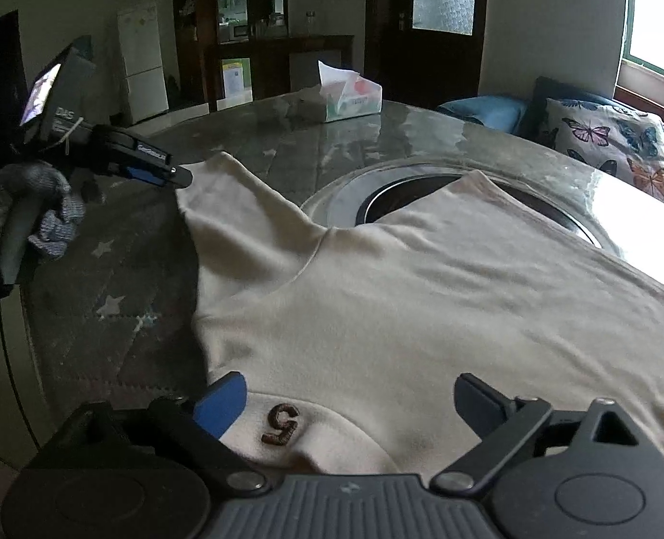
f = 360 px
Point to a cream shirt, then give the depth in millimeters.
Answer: (421, 304), 215 mm
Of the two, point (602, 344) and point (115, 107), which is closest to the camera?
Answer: Point (602, 344).
